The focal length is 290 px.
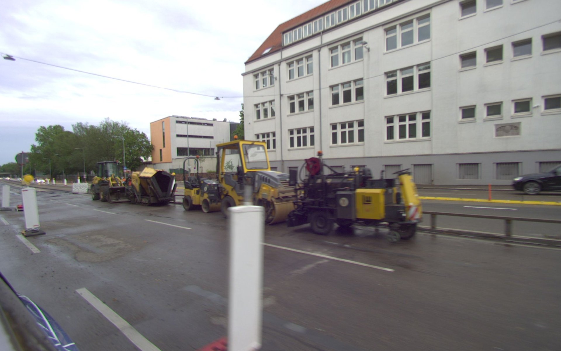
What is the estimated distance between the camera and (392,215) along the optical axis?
21.3ft

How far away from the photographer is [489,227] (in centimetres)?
760

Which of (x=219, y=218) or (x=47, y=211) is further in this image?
(x=47, y=211)

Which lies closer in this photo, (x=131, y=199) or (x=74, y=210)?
(x=74, y=210)

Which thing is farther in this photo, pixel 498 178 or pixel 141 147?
pixel 141 147

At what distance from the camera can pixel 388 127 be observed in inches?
1065

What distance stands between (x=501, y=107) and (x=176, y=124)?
200 ft

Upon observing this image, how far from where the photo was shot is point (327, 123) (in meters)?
29.6

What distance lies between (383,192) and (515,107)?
19.6 meters

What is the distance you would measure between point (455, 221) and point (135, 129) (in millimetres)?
75767

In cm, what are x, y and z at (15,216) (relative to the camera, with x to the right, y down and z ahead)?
(-1062, 166, 1190)

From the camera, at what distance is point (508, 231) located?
250 inches

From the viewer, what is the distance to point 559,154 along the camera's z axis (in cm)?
1815

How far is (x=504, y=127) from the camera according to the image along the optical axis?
2000cm

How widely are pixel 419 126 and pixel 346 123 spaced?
22.3 feet

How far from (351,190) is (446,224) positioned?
11.0 ft

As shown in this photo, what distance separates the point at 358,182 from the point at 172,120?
216ft

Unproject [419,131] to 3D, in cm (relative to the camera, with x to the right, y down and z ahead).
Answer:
(1169, -344, 2381)

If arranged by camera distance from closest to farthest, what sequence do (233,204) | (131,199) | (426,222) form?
(426,222)
(233,204)
(131,199)

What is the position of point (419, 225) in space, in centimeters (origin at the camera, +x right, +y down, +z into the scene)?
(300, 103, 610)

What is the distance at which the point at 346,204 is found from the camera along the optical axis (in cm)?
676

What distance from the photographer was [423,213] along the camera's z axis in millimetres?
6221

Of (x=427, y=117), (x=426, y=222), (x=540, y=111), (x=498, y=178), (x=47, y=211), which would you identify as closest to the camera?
(x=426, y=222)
